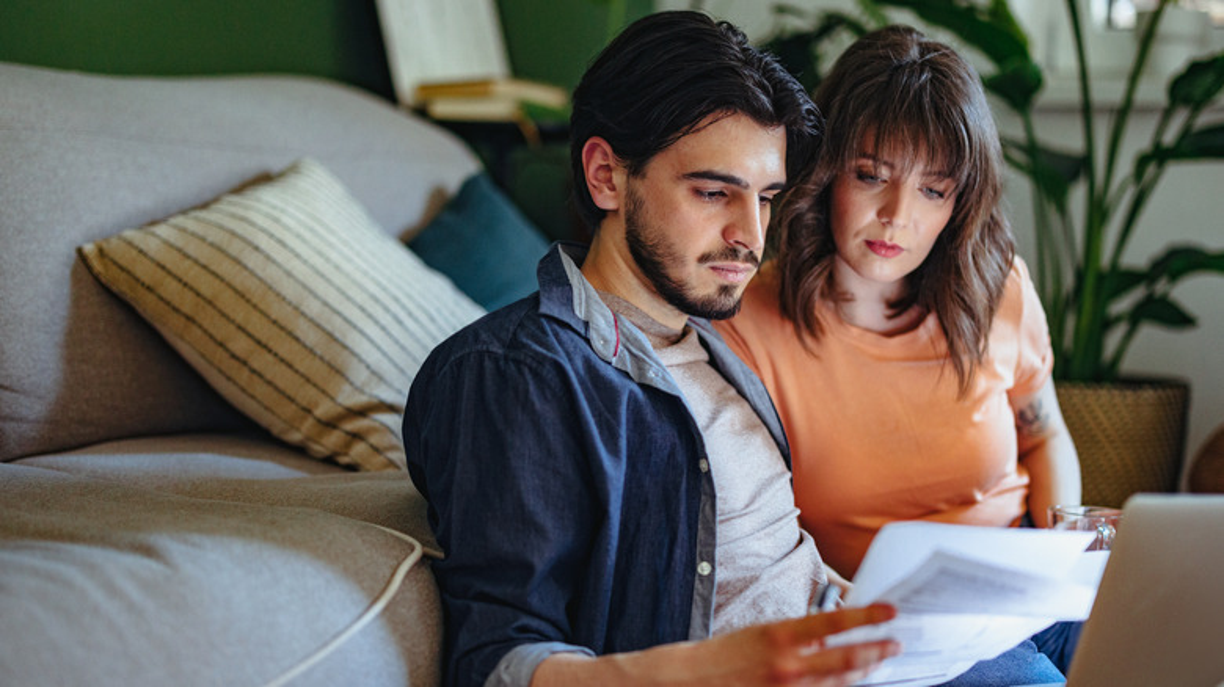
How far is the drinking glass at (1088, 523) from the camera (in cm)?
100.8
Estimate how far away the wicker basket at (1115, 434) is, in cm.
200.4
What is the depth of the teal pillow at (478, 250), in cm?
178.6
